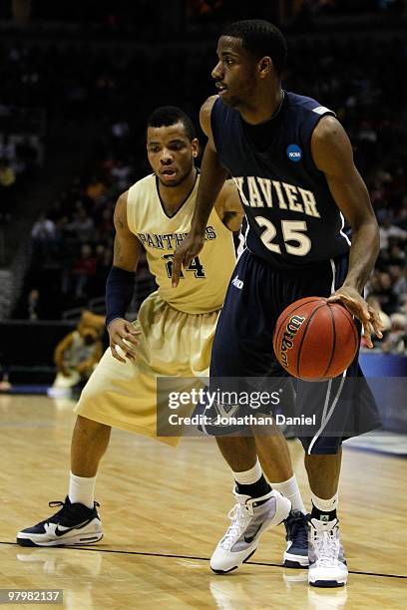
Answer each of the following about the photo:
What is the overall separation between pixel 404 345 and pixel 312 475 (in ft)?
39.1

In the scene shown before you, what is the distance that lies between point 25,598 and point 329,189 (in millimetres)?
1632

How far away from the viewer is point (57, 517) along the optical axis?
8500 millimetres

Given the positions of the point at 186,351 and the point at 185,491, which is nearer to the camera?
the point at 186,351

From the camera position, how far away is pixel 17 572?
7199 mm

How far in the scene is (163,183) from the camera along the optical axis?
28.9 feet

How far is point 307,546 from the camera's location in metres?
7.87

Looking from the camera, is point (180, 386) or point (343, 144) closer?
point (343, 144)

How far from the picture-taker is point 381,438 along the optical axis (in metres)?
17.9

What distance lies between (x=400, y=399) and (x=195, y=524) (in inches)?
317

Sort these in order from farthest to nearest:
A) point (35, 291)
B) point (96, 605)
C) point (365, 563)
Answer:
point (35, 291) > point (365, 563) > point (96, 605)

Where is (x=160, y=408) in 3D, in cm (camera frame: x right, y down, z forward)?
(-17, 40, 850)

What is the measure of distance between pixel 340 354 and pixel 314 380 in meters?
0.21

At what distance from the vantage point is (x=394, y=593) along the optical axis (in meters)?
6.76

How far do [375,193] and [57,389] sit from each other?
8.06 meters

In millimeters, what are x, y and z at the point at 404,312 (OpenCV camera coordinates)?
(1904, 71, 20750)

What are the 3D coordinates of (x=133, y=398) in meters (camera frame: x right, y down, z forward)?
(-0.27, 0.36, 8.50)

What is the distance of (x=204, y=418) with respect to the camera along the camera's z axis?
301 inches

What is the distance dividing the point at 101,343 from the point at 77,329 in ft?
2.44

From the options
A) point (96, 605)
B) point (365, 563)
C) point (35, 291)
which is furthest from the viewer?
point (35, 291)

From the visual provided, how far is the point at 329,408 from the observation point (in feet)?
23.1

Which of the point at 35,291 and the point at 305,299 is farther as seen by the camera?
the point at 35,291

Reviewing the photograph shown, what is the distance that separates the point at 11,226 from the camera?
124ft
